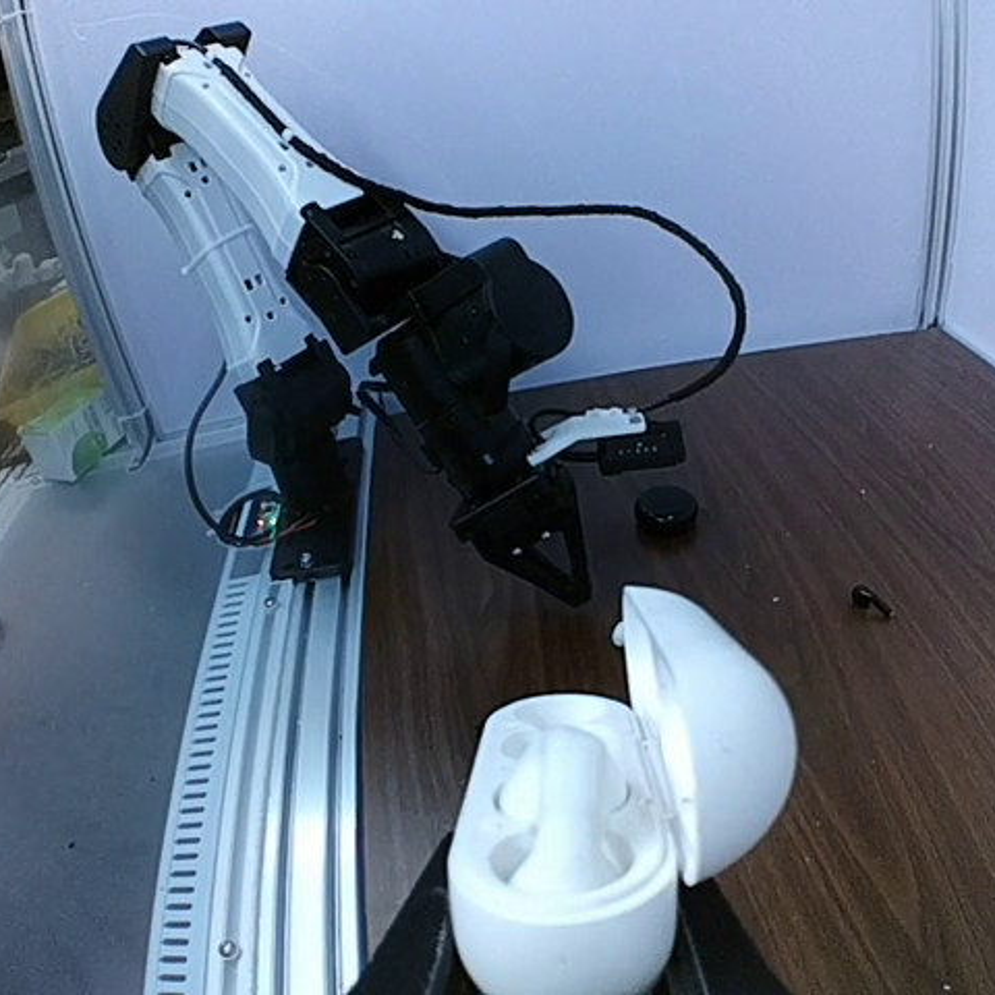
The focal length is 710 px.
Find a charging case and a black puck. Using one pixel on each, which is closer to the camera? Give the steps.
Charging case: at (604, 803), depth ≈ 6.9 cm
Black puck: at (668, 508), depth ≈ 53.7 cm
Comparison: 6.9 < 53.7
Closer to the camera: charging case
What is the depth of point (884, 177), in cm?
72.9
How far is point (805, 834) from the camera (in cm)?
32.6
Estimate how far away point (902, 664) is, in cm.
40.6
